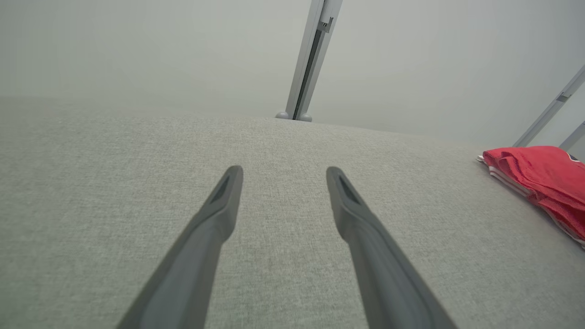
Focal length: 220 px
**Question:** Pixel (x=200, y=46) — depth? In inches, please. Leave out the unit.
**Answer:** 21

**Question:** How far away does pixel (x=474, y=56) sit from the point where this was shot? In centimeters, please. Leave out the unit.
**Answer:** 68

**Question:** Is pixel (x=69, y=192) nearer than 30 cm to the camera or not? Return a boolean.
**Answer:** true

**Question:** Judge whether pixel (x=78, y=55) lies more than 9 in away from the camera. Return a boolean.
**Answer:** true

